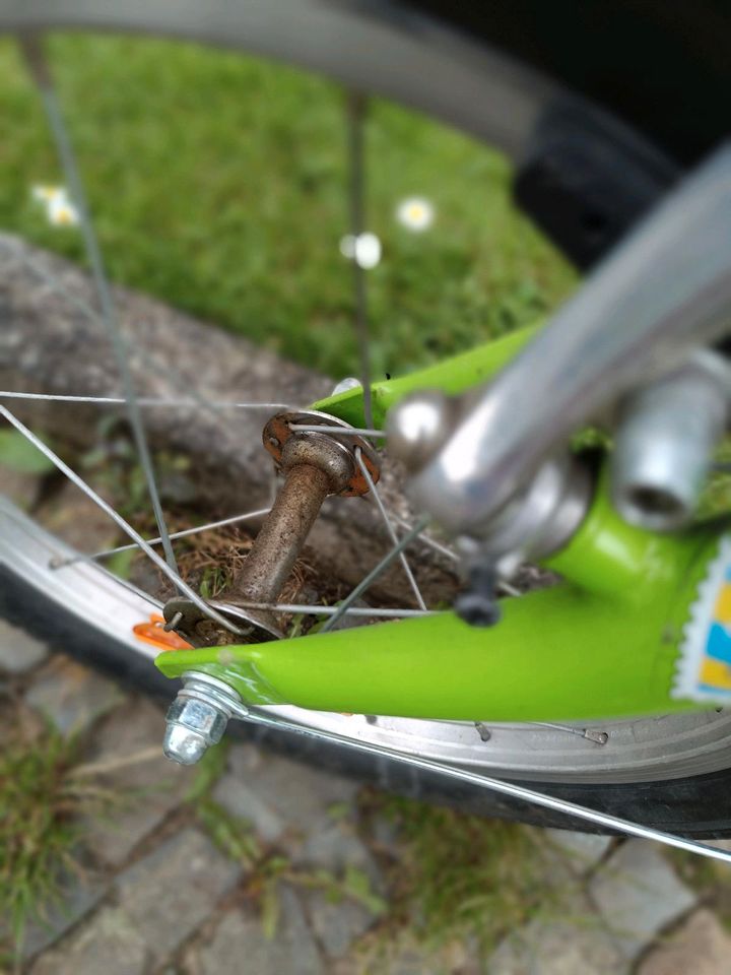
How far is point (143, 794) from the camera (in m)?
0.365
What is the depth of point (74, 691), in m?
0.378
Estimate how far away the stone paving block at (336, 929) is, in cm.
34.4
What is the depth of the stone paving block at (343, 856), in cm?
35.9
